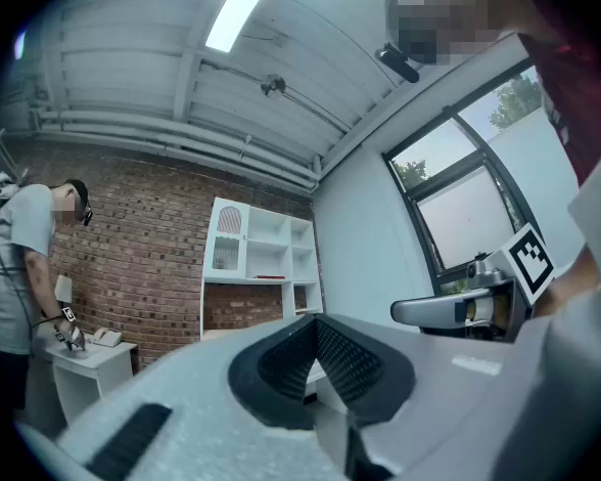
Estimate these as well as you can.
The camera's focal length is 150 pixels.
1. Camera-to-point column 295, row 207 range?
2.10 meters
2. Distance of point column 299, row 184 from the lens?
2.02 meters
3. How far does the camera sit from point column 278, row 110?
1.37 meters
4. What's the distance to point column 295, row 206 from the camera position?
2.10 meters
